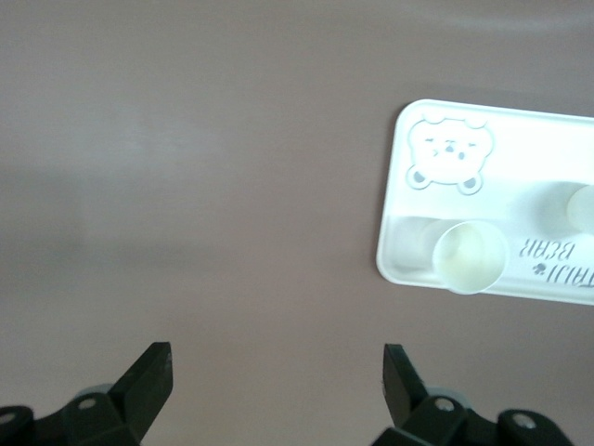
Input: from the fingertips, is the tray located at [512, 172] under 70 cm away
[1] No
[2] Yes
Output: 2
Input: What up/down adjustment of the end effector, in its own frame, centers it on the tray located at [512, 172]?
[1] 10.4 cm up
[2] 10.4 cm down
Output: 1
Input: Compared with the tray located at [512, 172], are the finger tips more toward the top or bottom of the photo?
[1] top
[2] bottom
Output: 2
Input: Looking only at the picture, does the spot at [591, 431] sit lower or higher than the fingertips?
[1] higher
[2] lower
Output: 2
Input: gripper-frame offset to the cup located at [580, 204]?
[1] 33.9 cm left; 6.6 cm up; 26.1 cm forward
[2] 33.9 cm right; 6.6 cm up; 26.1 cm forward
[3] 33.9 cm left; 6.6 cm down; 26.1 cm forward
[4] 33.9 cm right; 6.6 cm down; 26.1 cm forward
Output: 2
